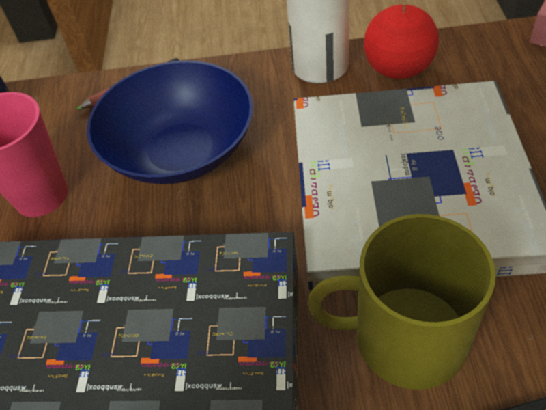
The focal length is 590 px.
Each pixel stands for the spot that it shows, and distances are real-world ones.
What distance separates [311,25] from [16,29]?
1799mm

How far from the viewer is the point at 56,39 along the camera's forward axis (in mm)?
2124

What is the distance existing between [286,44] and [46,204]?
5.019 feet

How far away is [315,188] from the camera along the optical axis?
0.541 meters

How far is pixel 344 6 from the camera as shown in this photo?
0.607 metres

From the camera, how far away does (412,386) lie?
0.445 m

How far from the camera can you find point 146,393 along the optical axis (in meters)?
0.407

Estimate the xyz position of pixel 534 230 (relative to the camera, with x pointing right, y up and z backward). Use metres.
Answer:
(0.217, -0.021, -0.492)

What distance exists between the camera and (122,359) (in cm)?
42.4

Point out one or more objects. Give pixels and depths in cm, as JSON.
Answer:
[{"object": "cup", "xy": [28, 158], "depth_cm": 52.8}, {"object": "box", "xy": [415, 172], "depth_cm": 54.2}, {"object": "bowl", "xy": [170, 121], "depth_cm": 65.1}, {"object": "mug", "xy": [417, 288], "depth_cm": 49.5}]

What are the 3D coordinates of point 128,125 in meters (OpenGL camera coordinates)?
(-0.154, 0.085, -0.635)

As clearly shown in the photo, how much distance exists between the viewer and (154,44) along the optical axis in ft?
6.747

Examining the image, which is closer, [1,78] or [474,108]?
[474,108]

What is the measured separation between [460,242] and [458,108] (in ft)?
0.697

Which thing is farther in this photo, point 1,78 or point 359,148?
point 1,78

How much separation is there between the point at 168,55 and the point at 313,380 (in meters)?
1.722

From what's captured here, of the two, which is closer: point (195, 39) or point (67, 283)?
point (67, 283)

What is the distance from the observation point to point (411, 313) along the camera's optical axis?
0.484m
